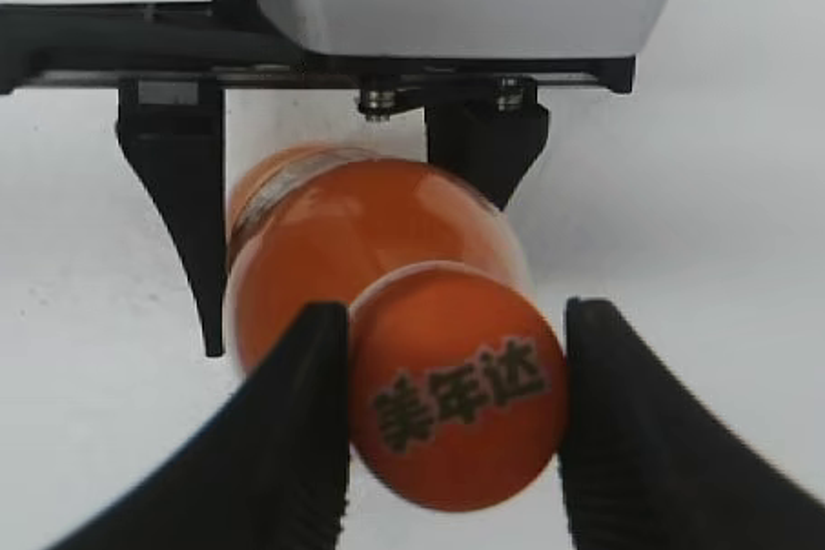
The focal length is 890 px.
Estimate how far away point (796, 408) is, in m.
0.39
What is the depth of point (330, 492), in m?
0.10
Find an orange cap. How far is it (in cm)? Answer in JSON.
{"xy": [458, 365], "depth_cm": 11.0}
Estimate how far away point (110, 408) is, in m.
0.33
